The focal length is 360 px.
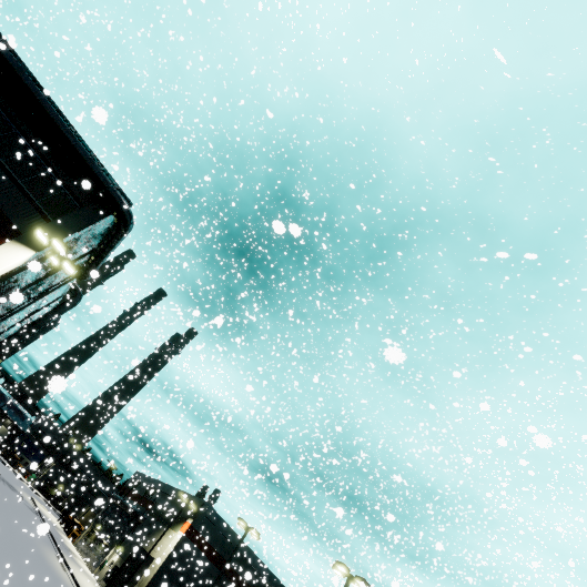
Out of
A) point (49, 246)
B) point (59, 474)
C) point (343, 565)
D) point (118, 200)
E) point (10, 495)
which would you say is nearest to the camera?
point (49, 246)

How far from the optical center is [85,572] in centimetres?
3520

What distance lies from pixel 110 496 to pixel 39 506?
418 inches

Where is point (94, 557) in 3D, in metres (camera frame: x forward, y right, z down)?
(41.45, -23.61, 31.17)

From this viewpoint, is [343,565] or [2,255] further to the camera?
[343,565]

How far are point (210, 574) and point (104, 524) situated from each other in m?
19.5

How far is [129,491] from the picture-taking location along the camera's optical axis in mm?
50434

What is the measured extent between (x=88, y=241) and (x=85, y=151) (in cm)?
647

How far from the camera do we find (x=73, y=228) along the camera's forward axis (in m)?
17.8

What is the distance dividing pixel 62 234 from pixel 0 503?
29.7 meters

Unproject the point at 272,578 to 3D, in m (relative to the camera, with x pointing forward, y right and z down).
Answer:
(40.61, -2.52, 32.43)

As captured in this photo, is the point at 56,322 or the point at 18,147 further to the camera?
the point at 56,322

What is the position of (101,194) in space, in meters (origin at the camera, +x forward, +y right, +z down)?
(17.03, -9.43, -4.86)

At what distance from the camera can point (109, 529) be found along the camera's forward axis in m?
44.9

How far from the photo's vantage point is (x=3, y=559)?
1893cm

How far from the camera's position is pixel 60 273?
26.2 meters

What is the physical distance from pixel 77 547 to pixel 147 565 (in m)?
18.0

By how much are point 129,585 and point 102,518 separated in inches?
685

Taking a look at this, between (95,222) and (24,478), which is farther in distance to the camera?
(24,478)

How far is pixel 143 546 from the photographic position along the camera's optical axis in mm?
37821

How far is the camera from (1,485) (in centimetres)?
4043

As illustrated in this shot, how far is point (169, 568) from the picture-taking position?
3417 centimetres

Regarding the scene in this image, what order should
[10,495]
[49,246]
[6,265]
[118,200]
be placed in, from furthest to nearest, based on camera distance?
[10,495]
[118,200]
[49,246]
[6,265]
